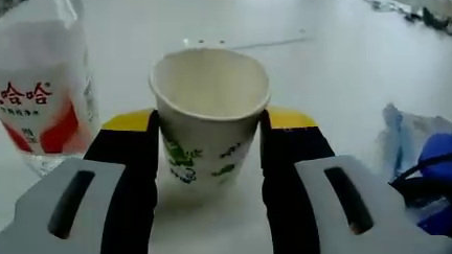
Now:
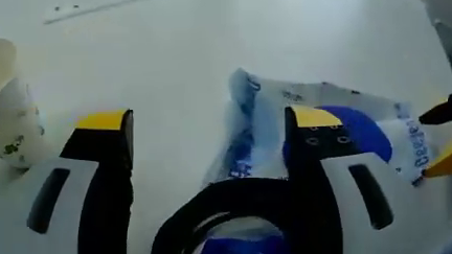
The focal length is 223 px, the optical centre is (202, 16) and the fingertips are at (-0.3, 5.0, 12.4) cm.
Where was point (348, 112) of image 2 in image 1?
out of view
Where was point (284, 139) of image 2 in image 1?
[418, 156]
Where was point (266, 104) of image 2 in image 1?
[406, 130]
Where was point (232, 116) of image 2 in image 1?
[394, 136]
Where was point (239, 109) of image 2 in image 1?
[395, 133]
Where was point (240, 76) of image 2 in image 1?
[391, 109]
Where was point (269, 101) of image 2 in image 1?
[408, 129]
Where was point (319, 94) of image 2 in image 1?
[435, 125]
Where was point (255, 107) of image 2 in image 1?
[401, 132]
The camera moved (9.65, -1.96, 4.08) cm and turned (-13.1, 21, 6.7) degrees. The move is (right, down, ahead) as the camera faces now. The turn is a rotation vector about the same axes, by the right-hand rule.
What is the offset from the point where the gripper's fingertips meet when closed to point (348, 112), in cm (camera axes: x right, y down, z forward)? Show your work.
Match in image 1: out of view, so can't triangulate
Depth by eye ≈ 16.1 cm
Right of the camera ≈ 13.6 cm
Down from the camera ≈ 9.0 cm
From the fingertips = (right, down, depth) − fingertips = (13.6, 9.0, 16.1) − (-0.3, 5.0, 12.4) = (13.9, 4.0, 3.7) cm
Between the fingers? no
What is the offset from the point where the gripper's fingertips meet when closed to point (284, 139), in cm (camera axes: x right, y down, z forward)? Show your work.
Match in image 1: (418, 156)
Lens distortion: too large to triangulate
Depth by eye ≈ 14.5 cm
Right of the camera ≈ 6.3 cm
Down from the camera ≈ 9.5 cm
From the fingertips = (right, down, depth) − fingertips = (6.3, 9.5, 14.5) − (-0.3, 5.0, 12.4) = (6.6, 4.5, 2.1) cm
Between the fingers? no
